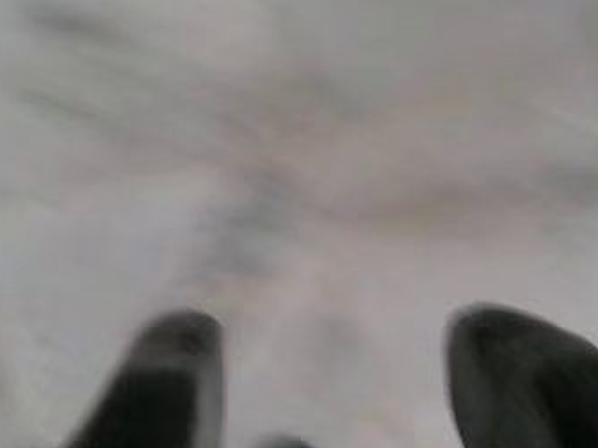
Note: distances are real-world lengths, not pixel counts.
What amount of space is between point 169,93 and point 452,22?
318 mm

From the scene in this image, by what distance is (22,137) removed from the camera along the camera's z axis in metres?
0.763

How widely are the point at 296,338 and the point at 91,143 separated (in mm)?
305

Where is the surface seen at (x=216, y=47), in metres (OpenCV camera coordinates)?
(-0.091, -0.189, 0.788)

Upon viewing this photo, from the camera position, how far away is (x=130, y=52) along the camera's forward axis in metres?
0.784

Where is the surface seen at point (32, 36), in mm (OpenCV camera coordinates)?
(-292, -205, 785)

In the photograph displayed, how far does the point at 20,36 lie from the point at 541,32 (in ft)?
1.874

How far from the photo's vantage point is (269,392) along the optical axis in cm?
65.6

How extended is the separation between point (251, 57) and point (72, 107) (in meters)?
0.200

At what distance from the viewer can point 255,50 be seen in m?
0.789

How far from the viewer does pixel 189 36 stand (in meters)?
0.790

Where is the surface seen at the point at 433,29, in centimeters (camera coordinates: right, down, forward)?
(14.4, -21.0, 81.6)

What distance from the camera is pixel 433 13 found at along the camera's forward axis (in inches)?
32.30

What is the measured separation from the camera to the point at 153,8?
0.795m

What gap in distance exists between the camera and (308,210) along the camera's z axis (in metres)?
0.718

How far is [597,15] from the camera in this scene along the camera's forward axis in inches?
32.93

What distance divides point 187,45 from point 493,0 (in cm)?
34.0

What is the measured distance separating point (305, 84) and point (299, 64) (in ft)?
0.078
